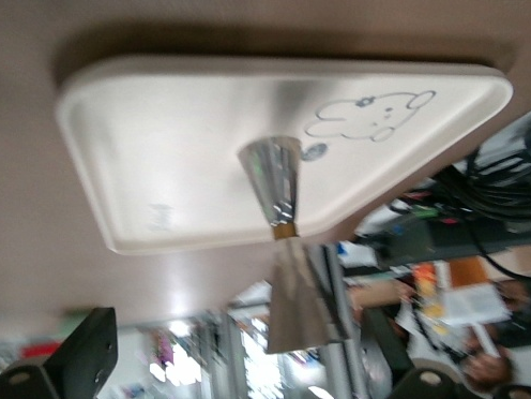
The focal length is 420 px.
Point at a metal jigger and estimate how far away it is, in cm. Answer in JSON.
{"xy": [302, 321], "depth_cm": 20.4}
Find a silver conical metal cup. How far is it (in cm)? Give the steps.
Location: (269, 160)
Endpoints: (264, 139), (296, 209)
Size in the image = √((296 − 264)² + (209 − 139)²) = 77 px
Actual size ≈ 4.8 cm
Depth = focal length × actual size ÷ size in the image = 420 × 4.8 ÷ 77 = 26.2 cm
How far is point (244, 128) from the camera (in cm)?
22.2
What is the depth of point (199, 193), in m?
0.309
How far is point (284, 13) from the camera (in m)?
0.150
